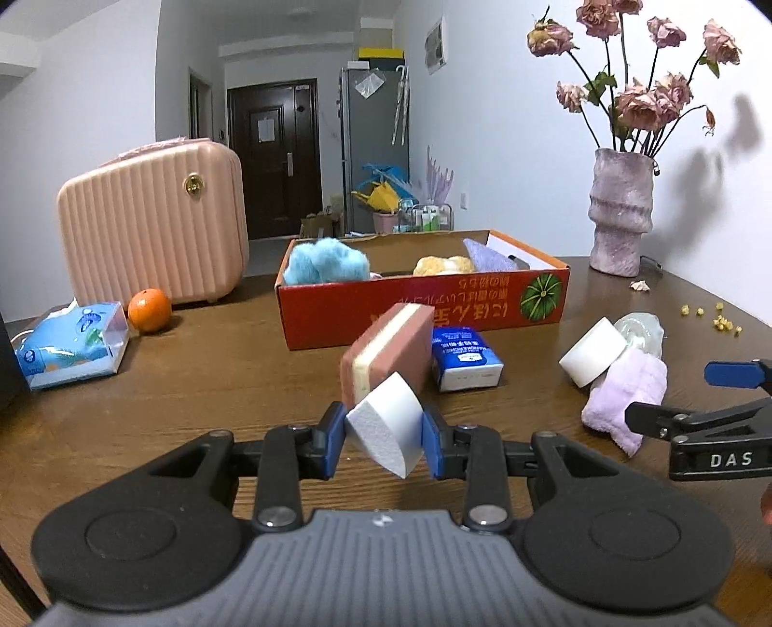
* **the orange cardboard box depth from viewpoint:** 13.8 inches
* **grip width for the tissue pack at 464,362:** 2.2 inches
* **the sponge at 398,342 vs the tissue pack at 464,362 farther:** the tissue pack
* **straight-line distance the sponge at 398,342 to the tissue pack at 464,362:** 3.2 inches
